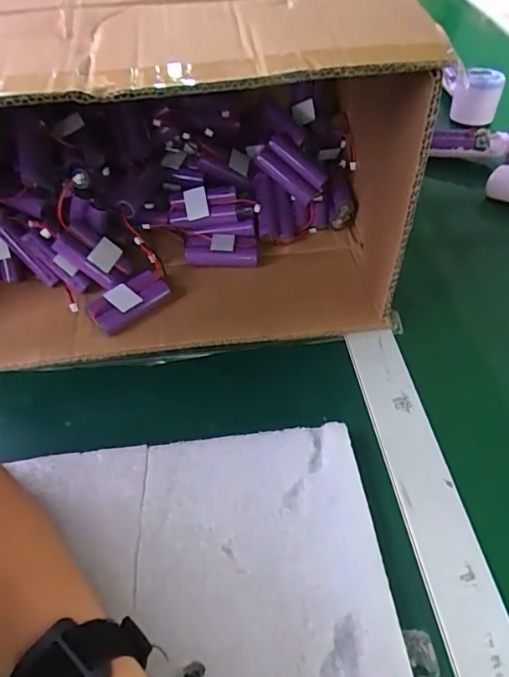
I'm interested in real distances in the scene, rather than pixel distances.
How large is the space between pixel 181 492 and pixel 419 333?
478 millimetres

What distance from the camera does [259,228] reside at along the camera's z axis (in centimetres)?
48.9

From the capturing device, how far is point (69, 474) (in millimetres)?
342

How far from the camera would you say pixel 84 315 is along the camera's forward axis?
435 millimetres

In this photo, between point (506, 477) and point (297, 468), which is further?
point (506, 477)

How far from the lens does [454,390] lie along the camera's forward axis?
2.396ft

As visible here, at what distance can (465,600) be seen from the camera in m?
0.301

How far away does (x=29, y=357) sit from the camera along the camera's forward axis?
1.355 ft

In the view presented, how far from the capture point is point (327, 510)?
324 millimetres

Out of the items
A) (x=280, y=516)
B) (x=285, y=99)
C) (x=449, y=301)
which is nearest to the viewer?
(x=280, y=516)

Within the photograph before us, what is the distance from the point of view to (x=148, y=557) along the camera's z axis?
0.309 meters

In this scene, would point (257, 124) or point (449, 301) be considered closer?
point (257, 124)

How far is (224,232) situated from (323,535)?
290 mm

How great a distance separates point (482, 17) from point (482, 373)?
0.808m

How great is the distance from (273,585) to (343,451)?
0.098 meters

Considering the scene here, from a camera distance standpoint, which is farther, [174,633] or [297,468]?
[297,468]

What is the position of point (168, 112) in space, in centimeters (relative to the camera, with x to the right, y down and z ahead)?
(-8.2, -21.6, 48.7)

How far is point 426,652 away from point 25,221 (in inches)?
17.28

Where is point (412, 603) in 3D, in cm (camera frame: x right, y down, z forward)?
(9.3, 15.6, 30.0)

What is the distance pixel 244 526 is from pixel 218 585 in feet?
0.119

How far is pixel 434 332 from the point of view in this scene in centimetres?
70.5

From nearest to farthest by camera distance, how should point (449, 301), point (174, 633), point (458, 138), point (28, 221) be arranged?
point (174, 633) < point (28, 221) < point (458, 138) < point (449, 301)

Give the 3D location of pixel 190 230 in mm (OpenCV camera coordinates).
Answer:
(-61, -103, 487)
